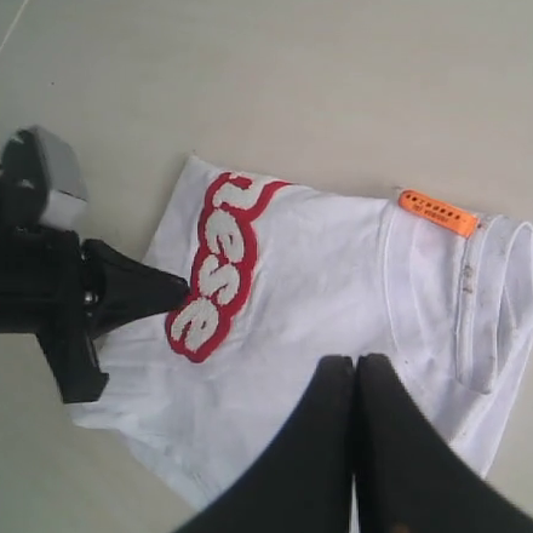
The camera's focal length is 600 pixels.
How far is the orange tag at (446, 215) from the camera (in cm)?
42.6
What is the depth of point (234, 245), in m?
0.485
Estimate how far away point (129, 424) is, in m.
0.480
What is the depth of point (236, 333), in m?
0.457
